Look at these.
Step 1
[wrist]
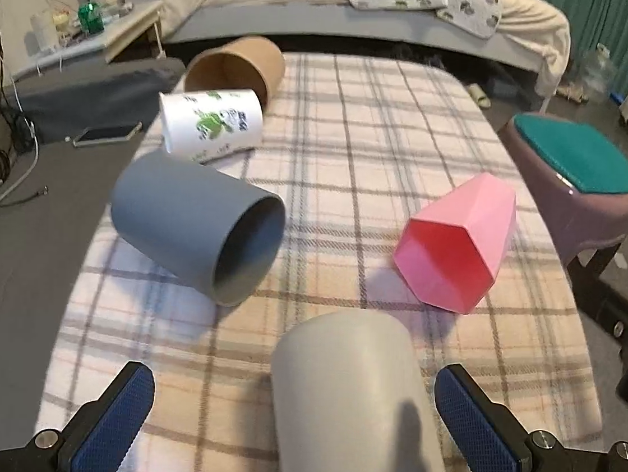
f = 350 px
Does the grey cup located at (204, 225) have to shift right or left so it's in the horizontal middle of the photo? Right
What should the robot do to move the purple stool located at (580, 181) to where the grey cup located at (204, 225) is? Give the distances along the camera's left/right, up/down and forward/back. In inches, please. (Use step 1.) 18 inches left, 4 inches down, 8 inches back
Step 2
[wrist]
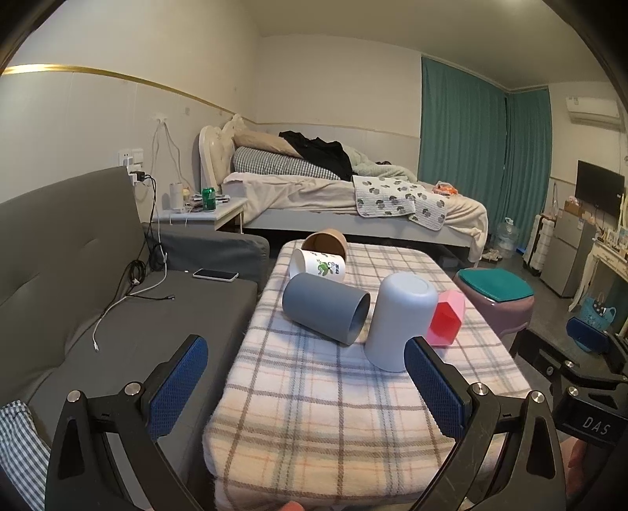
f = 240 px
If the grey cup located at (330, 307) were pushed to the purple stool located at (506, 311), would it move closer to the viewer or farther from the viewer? Farther
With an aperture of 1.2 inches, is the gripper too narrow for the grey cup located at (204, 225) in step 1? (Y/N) Y
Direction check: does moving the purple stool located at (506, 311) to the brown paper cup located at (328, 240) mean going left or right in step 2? Left
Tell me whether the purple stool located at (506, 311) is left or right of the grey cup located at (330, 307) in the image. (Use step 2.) Right
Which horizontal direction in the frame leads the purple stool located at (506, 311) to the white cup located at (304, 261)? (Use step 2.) Left
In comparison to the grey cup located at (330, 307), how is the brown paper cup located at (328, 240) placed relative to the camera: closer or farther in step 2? Farther
